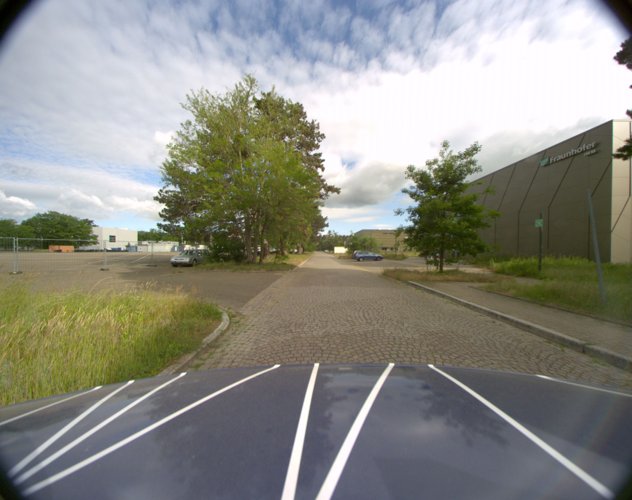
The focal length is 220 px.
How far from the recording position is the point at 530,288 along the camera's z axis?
24.5ft

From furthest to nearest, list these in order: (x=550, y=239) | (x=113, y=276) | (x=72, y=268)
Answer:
(x=550, y=239) → (x=72, y=268) → (x=113, y=276)

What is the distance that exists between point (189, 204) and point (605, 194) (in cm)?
3307

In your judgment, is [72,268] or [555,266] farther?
[72,268]

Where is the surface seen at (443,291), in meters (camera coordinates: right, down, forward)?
(4.97, 1.52, 8.71)

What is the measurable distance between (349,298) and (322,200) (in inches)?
517

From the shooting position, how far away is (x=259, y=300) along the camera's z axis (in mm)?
7584

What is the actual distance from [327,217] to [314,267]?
3470cm

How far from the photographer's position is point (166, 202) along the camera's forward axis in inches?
845

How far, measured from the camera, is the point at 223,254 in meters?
18.6

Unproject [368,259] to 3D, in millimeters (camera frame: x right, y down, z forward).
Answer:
(7571, 998, 33034)

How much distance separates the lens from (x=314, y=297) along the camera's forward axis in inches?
299

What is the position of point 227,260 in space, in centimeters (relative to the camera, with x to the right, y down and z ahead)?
(-797, 73, 1976)

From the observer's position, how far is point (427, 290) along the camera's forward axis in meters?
8.82

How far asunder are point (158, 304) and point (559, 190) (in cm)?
2708

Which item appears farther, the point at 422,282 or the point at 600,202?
the point at 600,202

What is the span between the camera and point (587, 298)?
215 inches

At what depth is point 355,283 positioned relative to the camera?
10.8 meters

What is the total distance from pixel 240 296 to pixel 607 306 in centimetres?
996

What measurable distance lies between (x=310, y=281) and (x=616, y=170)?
21.2 meters

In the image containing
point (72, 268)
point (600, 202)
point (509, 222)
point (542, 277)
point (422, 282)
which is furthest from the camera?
point (509, 222)

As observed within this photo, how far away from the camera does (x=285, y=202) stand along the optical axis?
15413mm

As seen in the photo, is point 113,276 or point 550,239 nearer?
point 113,276
